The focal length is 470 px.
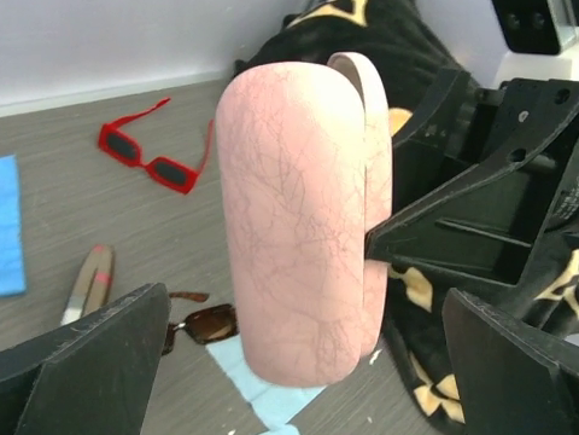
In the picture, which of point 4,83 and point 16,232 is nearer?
point 16,232

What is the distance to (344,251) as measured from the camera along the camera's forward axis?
0.20 meters

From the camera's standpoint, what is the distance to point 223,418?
522mm

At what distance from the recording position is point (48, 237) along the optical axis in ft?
1.88

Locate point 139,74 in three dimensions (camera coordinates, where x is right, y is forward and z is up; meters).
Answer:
(-0.244, 0.791, 0.232)

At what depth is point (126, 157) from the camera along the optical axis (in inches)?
26.70

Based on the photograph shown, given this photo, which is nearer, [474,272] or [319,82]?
[319,82]

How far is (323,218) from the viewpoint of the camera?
19.1cm

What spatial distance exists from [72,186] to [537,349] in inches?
25.00

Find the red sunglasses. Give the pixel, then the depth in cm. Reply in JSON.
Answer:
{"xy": [174, 174], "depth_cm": 67.6}

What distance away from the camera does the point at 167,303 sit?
15.1cm

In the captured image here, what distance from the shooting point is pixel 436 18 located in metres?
0.79

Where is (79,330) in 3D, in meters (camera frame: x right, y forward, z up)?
(-0.045, 0.103, -0.024)

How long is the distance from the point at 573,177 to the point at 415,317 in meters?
0.47

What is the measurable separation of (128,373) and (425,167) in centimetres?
22.1

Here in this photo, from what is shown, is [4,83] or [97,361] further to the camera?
[4,83]

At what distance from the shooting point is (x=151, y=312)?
133mm

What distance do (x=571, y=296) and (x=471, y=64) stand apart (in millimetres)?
398
